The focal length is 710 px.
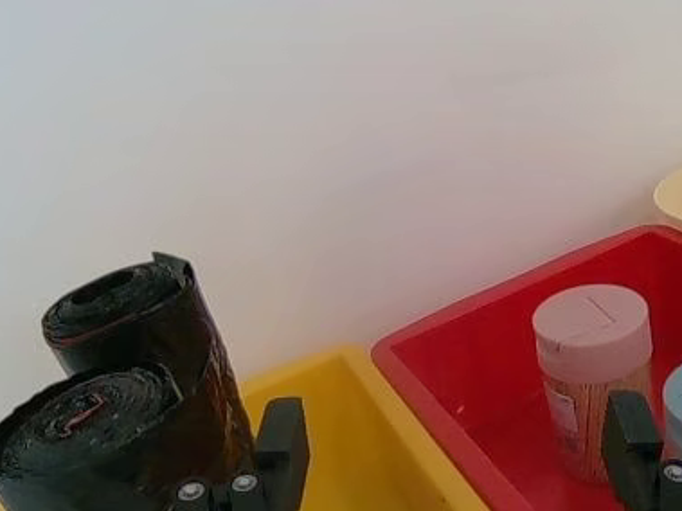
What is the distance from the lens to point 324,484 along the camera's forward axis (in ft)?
1.25

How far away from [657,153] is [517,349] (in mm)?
164

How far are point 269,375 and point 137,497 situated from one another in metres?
0.20

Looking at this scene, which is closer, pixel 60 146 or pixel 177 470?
pixel 177 470

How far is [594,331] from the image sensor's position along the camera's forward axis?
29.3 centimetres

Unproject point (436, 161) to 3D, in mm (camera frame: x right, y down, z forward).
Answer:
(52, -50, 382)

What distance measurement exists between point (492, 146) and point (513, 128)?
17mm

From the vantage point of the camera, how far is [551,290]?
1.255 ft

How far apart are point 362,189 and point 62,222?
0.465ft

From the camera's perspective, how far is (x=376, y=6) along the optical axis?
1.133 feet

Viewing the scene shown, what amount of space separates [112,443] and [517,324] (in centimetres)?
26.6

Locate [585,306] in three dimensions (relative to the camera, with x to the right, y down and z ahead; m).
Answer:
(0.113, 0.023, 0.315)

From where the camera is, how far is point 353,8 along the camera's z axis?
0.34 metres

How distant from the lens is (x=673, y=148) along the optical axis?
1.446 feet

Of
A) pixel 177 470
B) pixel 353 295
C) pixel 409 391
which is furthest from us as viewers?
pixel 353 295

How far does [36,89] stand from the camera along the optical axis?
31.9 cm

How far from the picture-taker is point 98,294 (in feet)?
0.82

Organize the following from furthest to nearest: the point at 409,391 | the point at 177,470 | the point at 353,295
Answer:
the point at 353,295
the point at 409,391
the point at 177,470

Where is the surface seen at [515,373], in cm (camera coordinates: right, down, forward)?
(9.9, 6.7, 39.0)

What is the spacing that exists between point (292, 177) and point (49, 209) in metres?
0.11

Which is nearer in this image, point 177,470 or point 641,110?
point 177,470

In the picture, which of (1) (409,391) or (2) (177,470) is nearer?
(2) (177,470)

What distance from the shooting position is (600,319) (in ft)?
0.99
